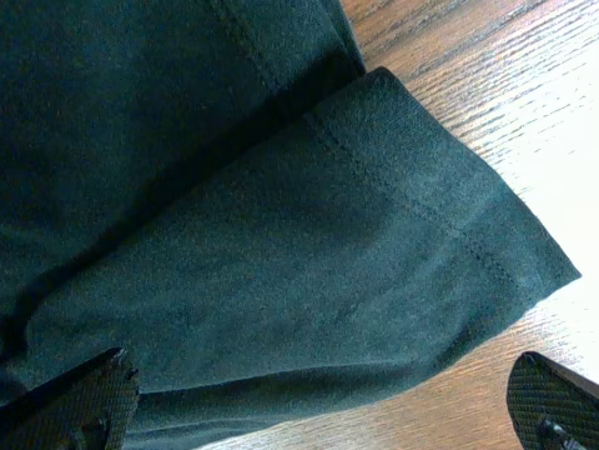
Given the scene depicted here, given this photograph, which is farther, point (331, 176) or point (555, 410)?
point (331, 176)

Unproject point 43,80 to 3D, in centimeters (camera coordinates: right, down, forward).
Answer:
(-7.3, -4.1, 11.9)

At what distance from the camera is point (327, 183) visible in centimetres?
12.6

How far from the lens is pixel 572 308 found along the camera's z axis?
14.8 centimetres

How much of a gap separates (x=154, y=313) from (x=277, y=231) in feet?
0.209

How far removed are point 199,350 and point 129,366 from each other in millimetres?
74

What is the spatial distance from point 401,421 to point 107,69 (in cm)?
18.3

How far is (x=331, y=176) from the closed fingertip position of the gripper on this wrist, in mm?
58

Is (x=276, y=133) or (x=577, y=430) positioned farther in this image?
(x=276, y=133)

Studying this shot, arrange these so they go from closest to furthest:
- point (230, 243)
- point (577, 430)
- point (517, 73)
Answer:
point (577, 430) < point (517, 73) < point (230, 243)

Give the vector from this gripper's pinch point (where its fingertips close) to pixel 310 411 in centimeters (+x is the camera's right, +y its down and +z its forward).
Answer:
(0.0, 4.9, 8.6)

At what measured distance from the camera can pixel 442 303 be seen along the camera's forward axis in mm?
148

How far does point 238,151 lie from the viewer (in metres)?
0.127

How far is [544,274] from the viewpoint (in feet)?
0.459

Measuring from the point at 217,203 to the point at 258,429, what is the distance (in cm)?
12.2

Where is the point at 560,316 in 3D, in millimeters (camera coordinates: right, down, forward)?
(101, 36, 151)

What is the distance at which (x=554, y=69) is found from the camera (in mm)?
110

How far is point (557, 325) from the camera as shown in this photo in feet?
0.501

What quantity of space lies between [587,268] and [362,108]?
4.00 inches

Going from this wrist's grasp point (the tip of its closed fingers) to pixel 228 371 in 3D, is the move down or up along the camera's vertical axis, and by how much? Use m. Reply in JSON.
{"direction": "down", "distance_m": 0.028}

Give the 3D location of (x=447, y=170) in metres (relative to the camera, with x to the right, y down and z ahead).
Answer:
(0.046, -0.017, 0.124)

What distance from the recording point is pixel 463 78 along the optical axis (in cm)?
11.3

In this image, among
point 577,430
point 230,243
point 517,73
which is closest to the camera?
point 577,430

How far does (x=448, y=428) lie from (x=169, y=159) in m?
0.170

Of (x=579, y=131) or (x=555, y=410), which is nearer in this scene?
(x=555, y=410)

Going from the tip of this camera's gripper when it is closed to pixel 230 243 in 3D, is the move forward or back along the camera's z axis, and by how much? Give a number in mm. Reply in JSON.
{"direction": "forward", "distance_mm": 42}

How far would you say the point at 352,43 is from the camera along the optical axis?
0.363 ft
